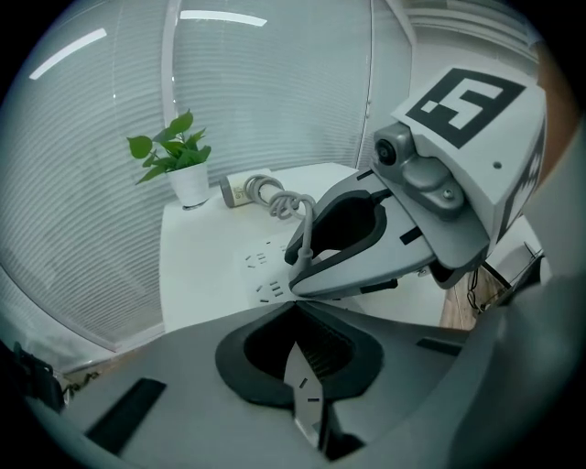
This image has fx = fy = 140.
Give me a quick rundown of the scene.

Two grey gripper jaws with black inner pads are working over a white table, and the one on the right carries a black-and-white square marker. A leafy potted plant, a coiled grey cord and a white piece with socket slots are on the table. Glass panels with horizontal blinds stand behind it.

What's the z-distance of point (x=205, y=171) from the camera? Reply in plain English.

It's about 30.3cm away.

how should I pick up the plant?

Grip the pot, not the leaves.

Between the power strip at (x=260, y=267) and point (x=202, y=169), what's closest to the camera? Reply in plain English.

Pretty sure it's the power strip at (x=260, y=267).

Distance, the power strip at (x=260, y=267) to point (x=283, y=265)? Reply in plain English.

My estimate is 2.6cm.

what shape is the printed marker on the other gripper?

Square

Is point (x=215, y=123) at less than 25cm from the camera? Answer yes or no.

No

